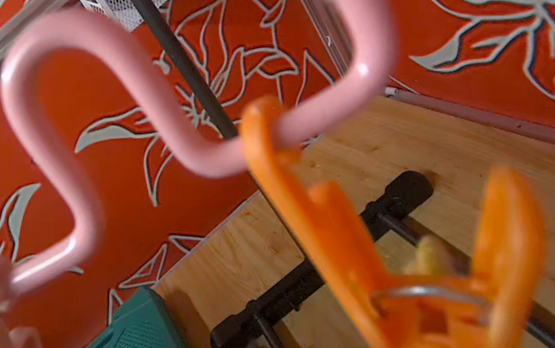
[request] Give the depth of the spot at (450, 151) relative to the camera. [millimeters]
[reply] About 652 millimeters.
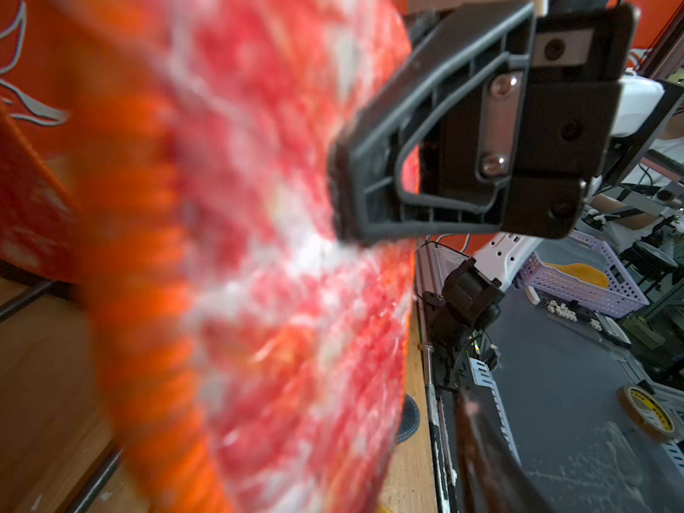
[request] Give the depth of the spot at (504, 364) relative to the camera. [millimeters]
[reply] About 510 millimeters.
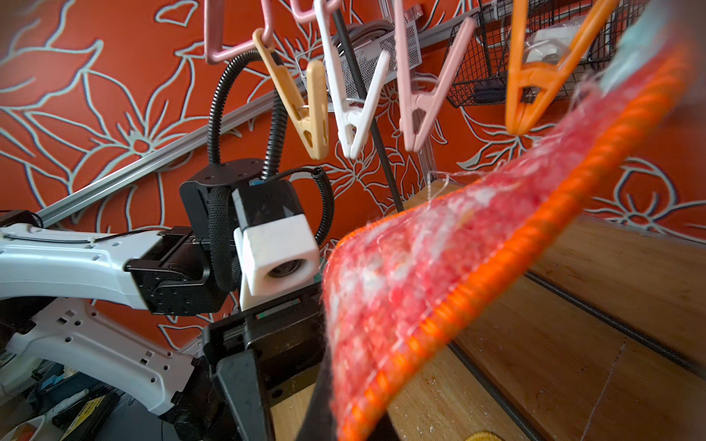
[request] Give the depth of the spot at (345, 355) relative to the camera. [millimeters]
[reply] About 76 millimeters.
